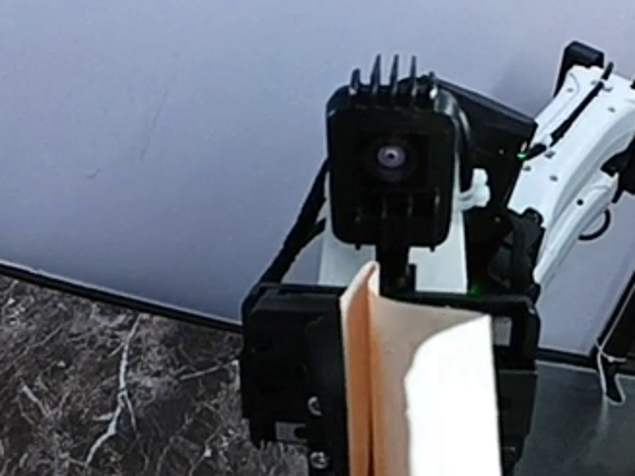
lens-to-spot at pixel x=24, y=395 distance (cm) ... 53.8
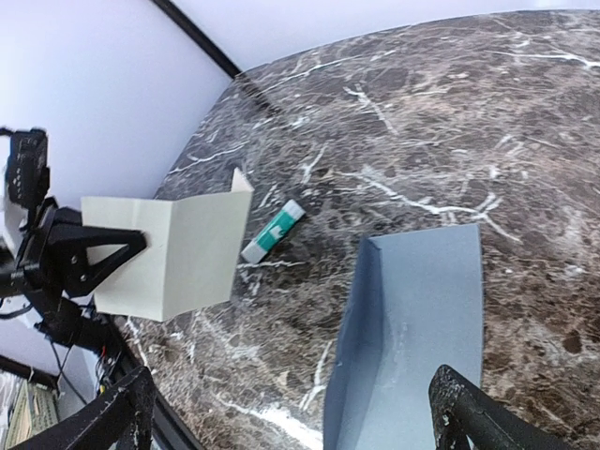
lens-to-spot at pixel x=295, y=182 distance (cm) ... 42.9
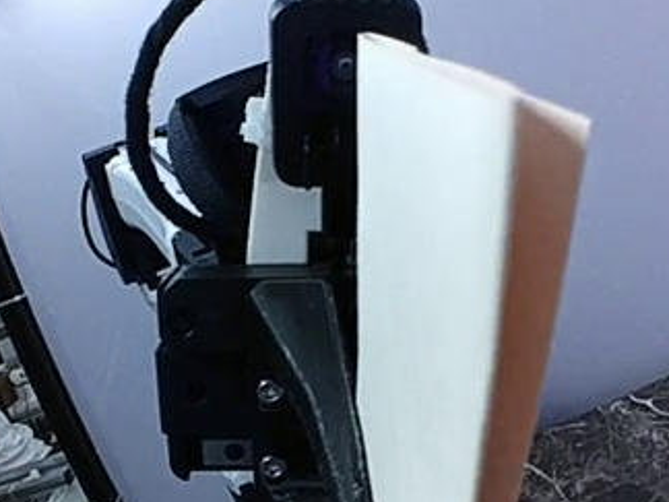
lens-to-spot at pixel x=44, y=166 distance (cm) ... 76.4
